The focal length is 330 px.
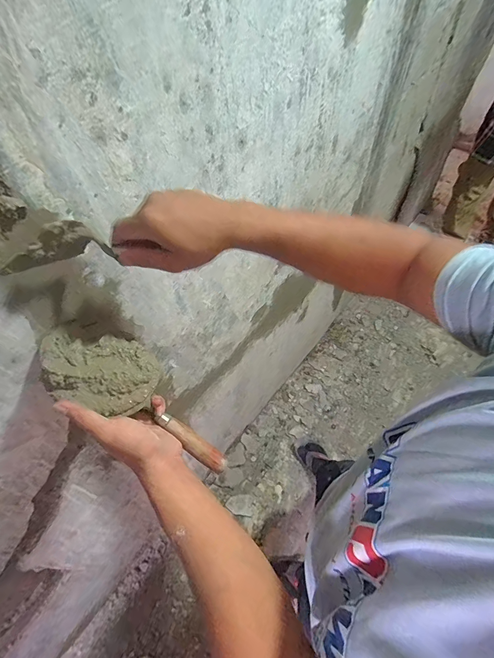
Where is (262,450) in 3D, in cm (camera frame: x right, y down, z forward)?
(6.8, 53.9, 146.9)

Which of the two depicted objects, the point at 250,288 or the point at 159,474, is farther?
the point at 250,288

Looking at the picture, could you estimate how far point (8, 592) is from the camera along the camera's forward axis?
0.705 metres

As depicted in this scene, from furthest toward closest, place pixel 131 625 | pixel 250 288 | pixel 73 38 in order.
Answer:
pixel 131 625
pixel 250 288
pixel 73 38

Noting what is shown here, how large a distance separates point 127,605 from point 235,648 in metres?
1.219

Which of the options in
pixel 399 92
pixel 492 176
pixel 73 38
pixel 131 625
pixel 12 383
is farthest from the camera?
pixel 492 176

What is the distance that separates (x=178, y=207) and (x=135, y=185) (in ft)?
0.445

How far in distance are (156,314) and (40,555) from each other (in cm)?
59.2

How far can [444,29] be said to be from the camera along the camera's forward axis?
1.071m

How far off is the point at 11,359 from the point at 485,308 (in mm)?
533

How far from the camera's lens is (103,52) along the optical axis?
0.333 metres

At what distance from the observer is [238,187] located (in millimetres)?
603

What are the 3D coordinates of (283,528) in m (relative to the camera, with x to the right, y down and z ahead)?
(0.146, 0.791, 1.312)

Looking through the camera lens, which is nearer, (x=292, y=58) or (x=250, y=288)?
(x=292, y=58)

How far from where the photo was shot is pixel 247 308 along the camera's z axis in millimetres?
894

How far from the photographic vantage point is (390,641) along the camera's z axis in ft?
0.707

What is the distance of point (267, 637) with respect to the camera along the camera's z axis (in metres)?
0.314

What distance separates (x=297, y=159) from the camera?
715mm

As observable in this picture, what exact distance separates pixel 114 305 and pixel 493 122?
1757mm

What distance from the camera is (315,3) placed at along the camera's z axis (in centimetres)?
53.1

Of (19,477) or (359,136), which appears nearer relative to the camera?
(19,477)

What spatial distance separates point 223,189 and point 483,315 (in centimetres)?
44.4

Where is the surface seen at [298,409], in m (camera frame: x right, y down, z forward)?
(0.242, 0.379, 1.558)
